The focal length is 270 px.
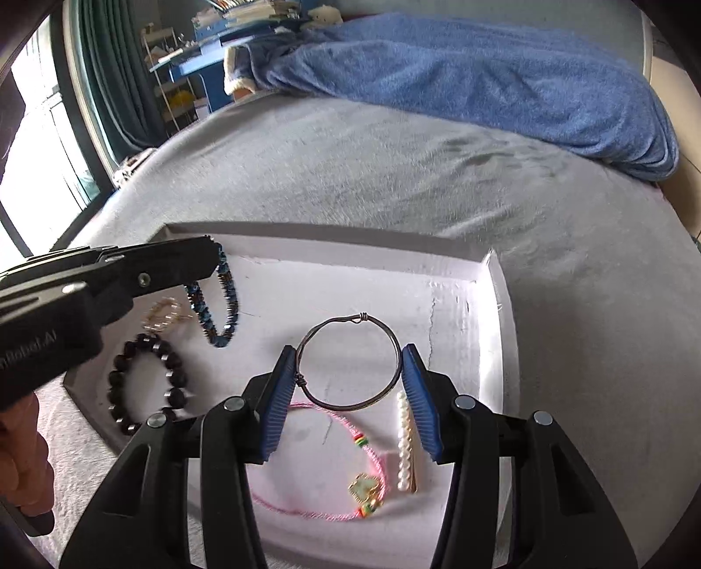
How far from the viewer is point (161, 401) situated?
14.2cm

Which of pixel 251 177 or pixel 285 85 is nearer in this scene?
pixel 251 177

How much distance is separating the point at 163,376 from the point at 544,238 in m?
0.36

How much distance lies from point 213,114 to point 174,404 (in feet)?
2.25

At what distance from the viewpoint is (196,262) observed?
0.334 ft

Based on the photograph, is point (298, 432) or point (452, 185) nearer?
point (298, 432)

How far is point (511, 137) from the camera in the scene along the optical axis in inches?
16.98

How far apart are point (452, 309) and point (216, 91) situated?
188.8 cm

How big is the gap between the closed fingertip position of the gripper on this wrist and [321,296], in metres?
0.07

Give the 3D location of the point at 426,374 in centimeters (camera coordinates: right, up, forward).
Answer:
(2.9, -3.2, 9.4)

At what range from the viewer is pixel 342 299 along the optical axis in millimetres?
187

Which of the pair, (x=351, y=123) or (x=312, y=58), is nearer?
(x=351, y=123)

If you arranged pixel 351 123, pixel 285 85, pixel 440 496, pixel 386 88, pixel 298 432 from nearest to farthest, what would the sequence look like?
1. pixel 440 496
2. pixel 298 432
3. pixel 351 123
4. pixel 386 88
5. pixel 285 85

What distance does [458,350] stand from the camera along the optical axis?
15.4 cm

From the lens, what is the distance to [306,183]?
0.983ft

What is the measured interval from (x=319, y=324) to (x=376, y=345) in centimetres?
4.0

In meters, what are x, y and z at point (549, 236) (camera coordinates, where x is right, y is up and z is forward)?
(0.213, 0.054, 0.222)

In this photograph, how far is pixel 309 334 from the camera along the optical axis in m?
0.17

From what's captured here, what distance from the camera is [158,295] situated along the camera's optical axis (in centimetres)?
20.6

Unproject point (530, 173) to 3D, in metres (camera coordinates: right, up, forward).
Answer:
(0.273, 0.169, 0.307)

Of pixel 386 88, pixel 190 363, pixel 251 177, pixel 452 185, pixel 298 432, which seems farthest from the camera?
pixel 386 88

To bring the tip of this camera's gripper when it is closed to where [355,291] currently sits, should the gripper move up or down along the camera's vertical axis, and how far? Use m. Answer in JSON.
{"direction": "up", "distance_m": 0.033}

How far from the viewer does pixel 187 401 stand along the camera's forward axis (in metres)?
0.14

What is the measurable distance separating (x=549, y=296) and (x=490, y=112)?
54.8 centimetres

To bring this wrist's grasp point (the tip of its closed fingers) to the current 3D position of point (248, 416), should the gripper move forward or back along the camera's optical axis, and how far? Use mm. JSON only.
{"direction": "back", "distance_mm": 57}

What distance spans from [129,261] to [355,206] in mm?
221

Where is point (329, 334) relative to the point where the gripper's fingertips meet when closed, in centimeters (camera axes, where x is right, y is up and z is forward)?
(-1.2, 0.6, 4.2)
